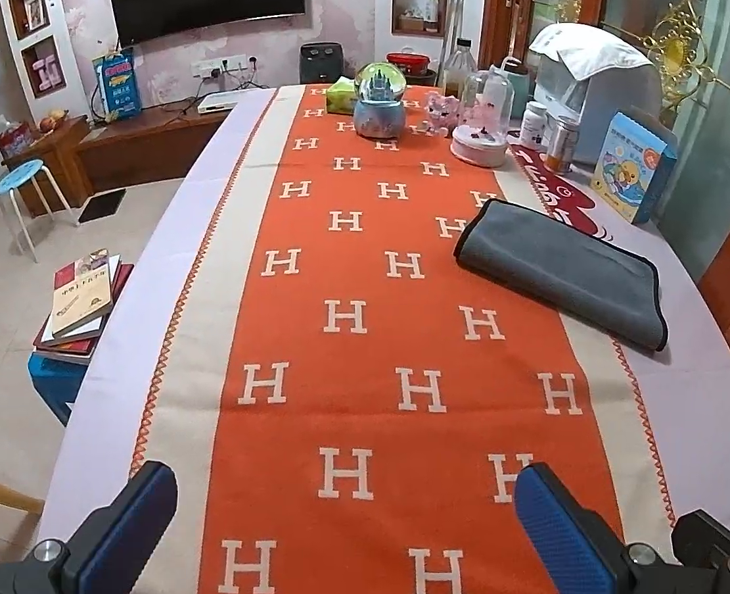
- farther from camera: the white appliance located at (594, 83) than the grey towel located at (564, 271)?
- yep
- I want to know how far the grey towel located at (564, 271) is from the point at (666, 327). Use cm.
- 16.0 cm
- Estimate the distance that separates the white appliance located at (594, 83) and the snow globe located at (378, 103). Use cm.
- 43.4 cm
- quick check: the snow globe located at (378, 103) or the blue box located at (630, 166) closer to cam?
- the blue box
- The pink dish located at (479, 146) is how far from the camera in cm?
- 68.3 cm
- Find the depth of the point at (250, 459). Use cm.
- 32.3 cm
